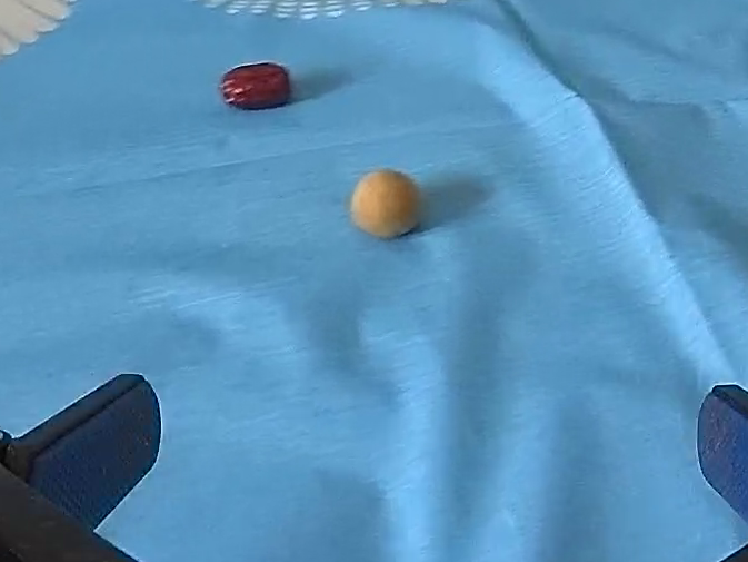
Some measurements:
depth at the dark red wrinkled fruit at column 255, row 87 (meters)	0.371
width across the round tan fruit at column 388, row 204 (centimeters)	2.7
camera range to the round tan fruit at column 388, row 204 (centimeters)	31.0
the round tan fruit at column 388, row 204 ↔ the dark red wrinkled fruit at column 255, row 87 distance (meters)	0.103
